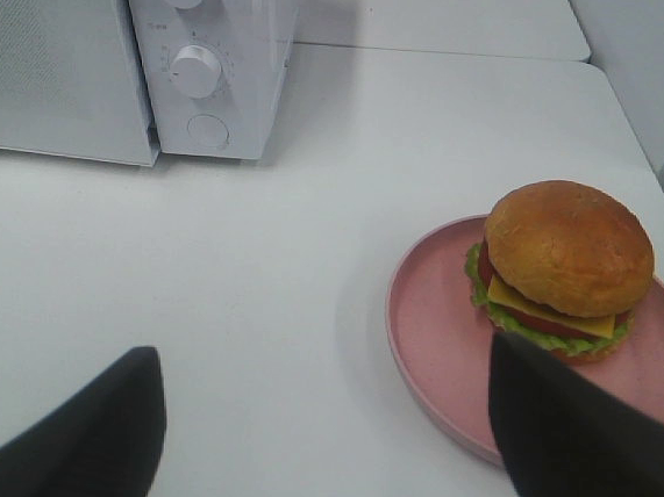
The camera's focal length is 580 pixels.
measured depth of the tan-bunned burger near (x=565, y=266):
36 centimetres
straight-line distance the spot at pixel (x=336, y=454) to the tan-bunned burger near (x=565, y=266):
18 centimetres
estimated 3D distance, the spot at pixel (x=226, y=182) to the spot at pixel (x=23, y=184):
18 centimetres
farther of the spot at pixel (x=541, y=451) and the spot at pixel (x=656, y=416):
The spot at pixel (x=656, y=416)
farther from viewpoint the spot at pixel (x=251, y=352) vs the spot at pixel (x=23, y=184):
The spot at pixel (x=23, y=184)
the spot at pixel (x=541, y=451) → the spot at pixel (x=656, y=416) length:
33 centimetres
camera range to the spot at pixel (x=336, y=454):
37 centimetres
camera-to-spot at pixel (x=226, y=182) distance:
53 centimetres
